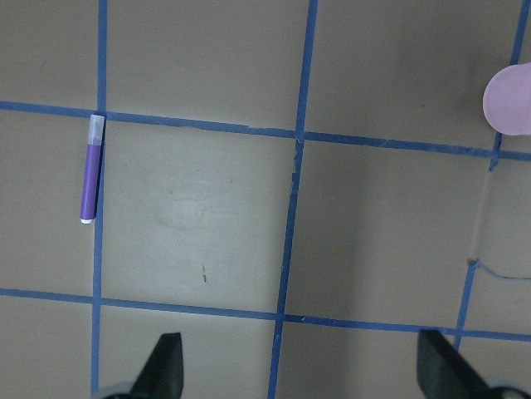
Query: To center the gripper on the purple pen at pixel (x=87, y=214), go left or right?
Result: Left.
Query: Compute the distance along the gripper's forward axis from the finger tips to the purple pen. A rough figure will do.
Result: 31cm.
